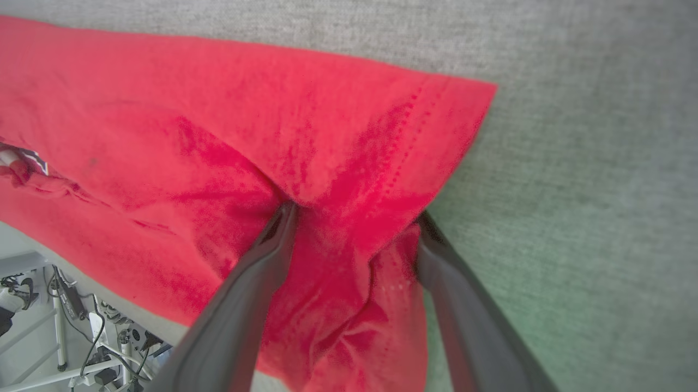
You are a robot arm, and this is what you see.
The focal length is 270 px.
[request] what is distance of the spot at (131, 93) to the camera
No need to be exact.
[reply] 11 cm
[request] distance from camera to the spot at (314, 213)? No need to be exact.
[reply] 10 cm
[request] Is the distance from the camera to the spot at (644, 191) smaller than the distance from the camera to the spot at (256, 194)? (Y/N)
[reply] Y
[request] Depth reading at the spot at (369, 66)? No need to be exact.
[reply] 8 cm
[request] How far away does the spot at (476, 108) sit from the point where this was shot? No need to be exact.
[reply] 8 cm
